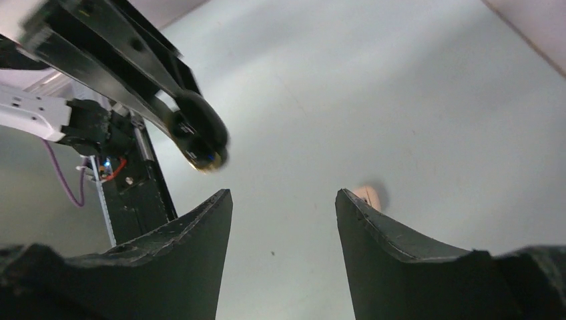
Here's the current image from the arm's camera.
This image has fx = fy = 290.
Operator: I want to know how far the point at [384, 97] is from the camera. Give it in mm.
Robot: 527 mm
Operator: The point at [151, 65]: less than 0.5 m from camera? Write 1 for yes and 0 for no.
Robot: 1
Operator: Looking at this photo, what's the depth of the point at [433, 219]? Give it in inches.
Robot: 17.9 in
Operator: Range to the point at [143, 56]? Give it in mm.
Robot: 203 mm
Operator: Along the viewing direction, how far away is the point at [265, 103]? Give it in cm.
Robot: 57.6 cm
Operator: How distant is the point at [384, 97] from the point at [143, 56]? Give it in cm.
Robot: 43.2 cm
